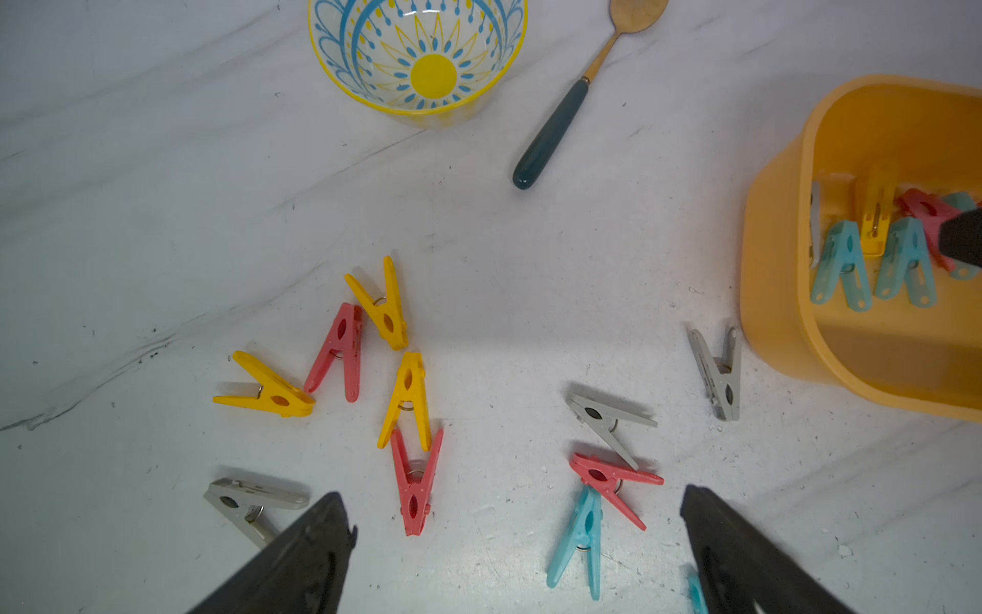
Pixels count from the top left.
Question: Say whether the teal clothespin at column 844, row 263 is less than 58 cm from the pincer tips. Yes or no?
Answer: yes

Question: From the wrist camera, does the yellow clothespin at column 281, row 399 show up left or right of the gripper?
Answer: left

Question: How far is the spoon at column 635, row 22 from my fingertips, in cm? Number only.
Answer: 30

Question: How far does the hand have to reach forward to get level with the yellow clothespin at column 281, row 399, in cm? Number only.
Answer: 10

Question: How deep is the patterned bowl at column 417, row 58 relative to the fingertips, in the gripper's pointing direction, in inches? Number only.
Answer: 9

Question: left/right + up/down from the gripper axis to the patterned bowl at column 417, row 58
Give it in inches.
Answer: left: 2 / up: 5

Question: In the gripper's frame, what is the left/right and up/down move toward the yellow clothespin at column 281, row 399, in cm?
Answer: left: 13 / down: 5

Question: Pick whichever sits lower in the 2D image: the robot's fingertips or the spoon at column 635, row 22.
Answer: the robot's fingertips

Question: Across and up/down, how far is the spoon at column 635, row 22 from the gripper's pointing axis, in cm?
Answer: right: 9 / up: 15

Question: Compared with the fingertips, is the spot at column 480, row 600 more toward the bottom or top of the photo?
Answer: bottom

